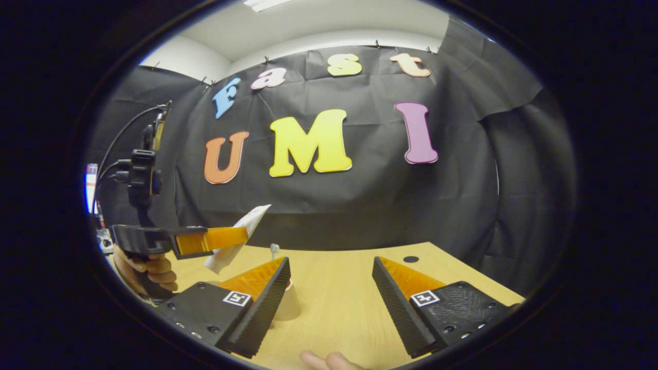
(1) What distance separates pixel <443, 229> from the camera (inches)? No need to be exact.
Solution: 22 in
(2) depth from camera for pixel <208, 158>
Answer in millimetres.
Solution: 732 mm
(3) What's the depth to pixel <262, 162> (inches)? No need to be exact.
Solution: 27 in
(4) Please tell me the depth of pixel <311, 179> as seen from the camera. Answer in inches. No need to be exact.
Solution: 26 in
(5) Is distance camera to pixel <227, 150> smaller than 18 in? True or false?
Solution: False
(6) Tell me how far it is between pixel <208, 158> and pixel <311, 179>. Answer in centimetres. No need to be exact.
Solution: 65 cm
